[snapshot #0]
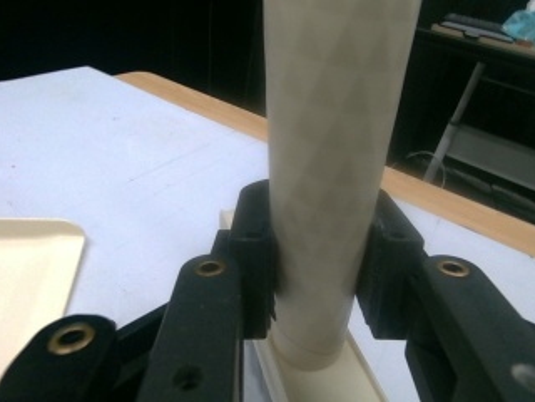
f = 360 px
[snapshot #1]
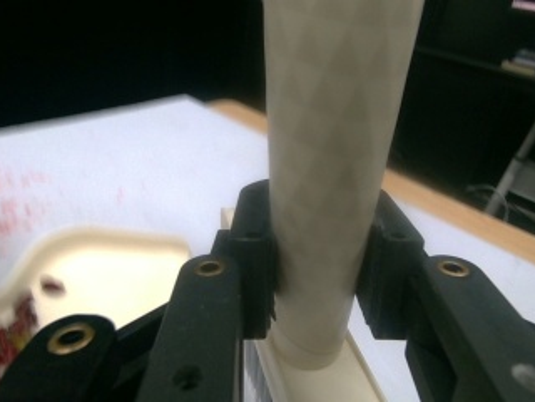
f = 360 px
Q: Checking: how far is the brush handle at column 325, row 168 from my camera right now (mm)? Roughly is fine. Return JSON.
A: {"value_mm": 66}
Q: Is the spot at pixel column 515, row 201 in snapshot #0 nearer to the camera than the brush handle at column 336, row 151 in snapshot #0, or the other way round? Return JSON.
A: {"value": "brush handle at column 336, row 151 in snapshot #0"}
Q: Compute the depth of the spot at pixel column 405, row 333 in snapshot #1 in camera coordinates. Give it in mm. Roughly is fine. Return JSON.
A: {"value_mm": 82}
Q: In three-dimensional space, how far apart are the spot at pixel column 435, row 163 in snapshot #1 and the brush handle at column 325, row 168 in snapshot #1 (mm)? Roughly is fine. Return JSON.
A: {"value_mm": 1857}
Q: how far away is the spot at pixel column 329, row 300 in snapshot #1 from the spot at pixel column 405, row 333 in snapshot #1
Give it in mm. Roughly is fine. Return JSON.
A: {"value_mm": 18}
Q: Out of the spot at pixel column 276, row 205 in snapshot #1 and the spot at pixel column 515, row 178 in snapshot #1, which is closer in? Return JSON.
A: {"value": "spot at pixel column 276, row 205 in snapshot #1"}
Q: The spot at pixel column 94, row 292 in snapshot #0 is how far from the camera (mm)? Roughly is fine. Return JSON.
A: {"value_mm": 223}
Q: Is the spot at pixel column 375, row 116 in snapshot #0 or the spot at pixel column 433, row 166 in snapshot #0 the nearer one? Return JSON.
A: {"value": "spot at pixel column 375, row 116 in snapshot #0"}
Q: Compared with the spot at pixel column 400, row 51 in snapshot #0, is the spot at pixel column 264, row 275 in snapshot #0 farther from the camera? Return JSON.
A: {"value": true}
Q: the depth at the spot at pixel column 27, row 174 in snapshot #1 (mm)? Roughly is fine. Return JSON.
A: {"value_mm": 366}
